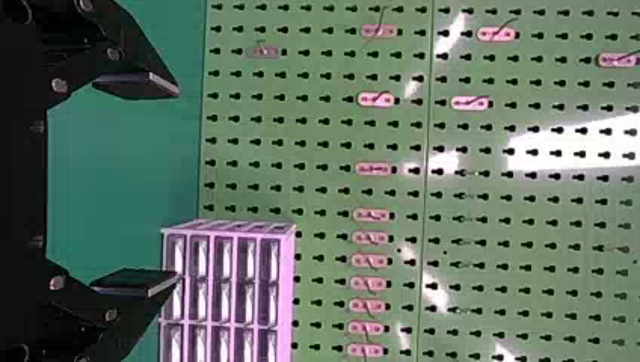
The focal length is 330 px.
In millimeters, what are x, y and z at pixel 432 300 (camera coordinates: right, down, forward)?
(245, 255, 701)

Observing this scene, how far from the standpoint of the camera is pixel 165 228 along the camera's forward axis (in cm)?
57.4

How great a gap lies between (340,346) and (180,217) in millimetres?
452

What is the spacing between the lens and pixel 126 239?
470mm

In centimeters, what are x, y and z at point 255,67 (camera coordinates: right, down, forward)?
(-13.9, -25.5, 71.2)

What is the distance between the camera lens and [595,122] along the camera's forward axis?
683 millimetres

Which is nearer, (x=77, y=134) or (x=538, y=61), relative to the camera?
(x=77, y=134)

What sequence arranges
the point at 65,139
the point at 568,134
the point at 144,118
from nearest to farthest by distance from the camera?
the point at 65,139 < the point at 144,118 < the point at 568,134

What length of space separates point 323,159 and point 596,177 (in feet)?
1.941

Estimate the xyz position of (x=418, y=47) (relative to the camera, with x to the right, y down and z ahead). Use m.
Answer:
(0.214, -0.292, 0.696)

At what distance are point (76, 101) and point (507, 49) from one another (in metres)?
0.776

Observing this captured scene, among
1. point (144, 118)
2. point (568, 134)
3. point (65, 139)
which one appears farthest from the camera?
point (568, 134)

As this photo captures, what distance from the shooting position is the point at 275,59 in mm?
710

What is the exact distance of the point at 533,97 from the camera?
68.7 cm

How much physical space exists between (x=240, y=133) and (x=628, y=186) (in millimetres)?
833

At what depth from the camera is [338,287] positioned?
0.709m

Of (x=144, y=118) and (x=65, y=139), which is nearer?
(x=65, y=139)

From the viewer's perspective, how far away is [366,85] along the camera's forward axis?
702mm

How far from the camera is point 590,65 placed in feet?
2.234

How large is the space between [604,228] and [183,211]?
88.0 centimetres

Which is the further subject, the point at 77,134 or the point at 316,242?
the point at 316,242

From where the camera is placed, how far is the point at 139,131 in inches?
19.33

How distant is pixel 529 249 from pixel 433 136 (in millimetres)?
315
